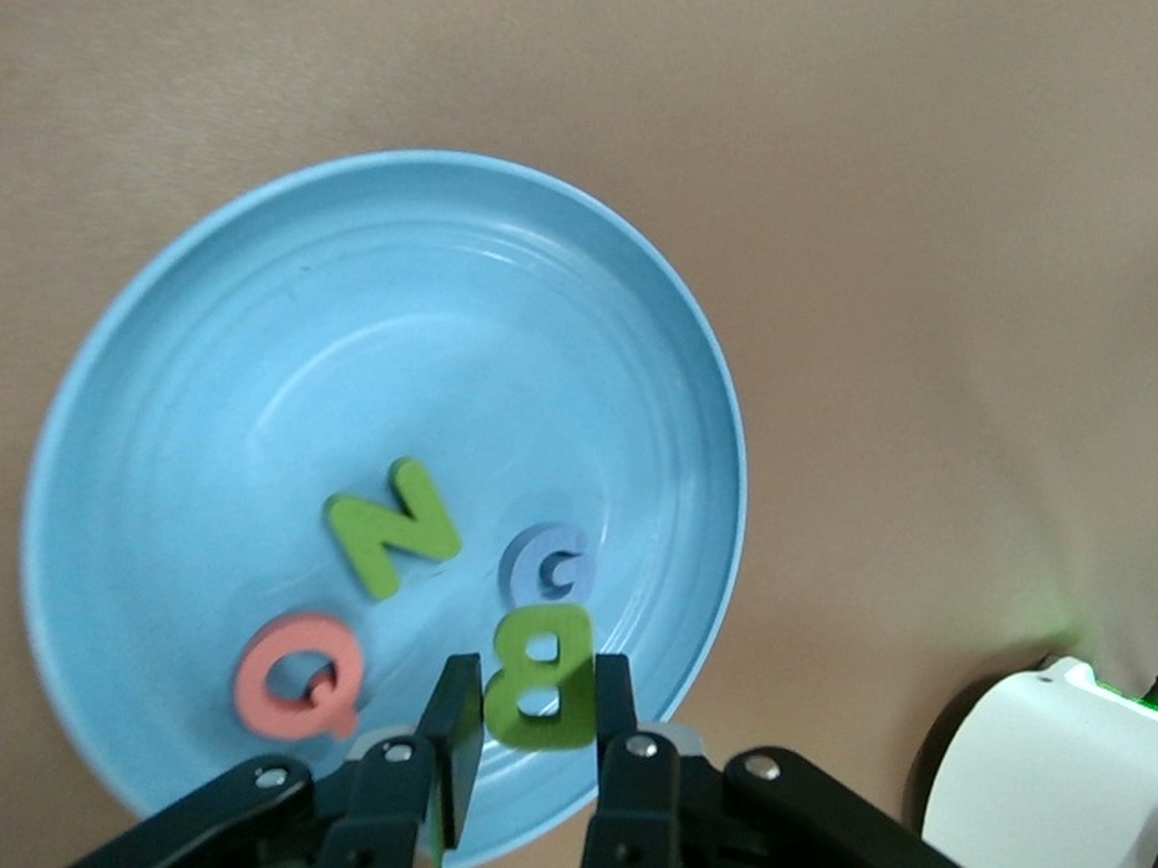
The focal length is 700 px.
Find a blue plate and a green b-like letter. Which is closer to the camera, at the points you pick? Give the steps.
Blue plate: at (453, 311), depth ≈ 20.5 cm
Green b-like letter: at (561, 731), depth ≈ 14.9 cm
Compare the depths: 14.9 < 20.5
Closer: green b-like letter
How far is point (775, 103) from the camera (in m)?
0.265
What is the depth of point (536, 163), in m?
0.219
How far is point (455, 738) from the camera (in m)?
0.128
